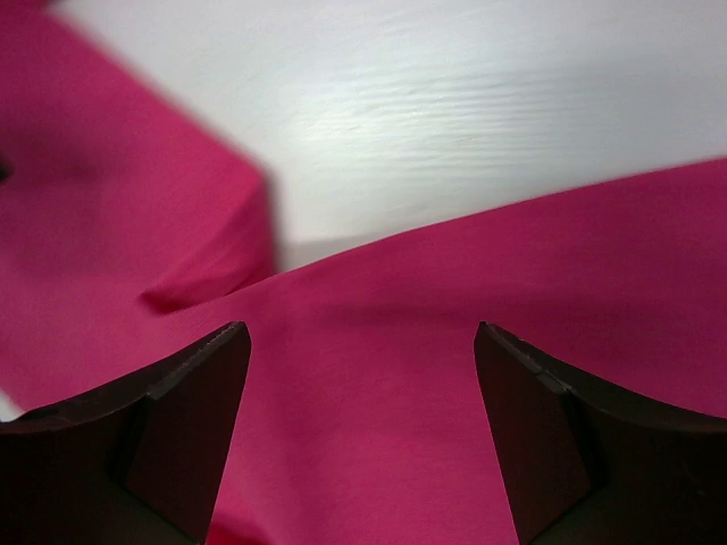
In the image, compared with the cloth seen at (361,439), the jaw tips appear higher.
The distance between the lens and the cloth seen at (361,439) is 0.224m.
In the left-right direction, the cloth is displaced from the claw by 0.001m to the right.
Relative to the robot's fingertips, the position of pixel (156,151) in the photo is higher.
